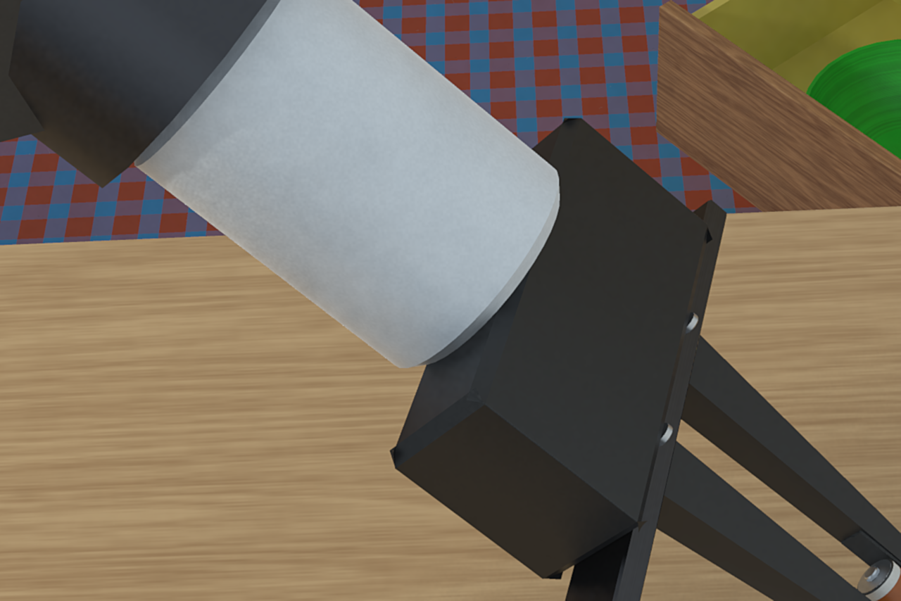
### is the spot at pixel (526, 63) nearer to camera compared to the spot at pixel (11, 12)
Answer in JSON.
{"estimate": false}

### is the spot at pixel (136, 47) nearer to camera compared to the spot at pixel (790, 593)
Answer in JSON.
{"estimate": true}

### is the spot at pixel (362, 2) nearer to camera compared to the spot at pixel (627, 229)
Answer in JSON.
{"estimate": false}

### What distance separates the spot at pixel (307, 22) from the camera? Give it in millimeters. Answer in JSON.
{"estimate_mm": 351}

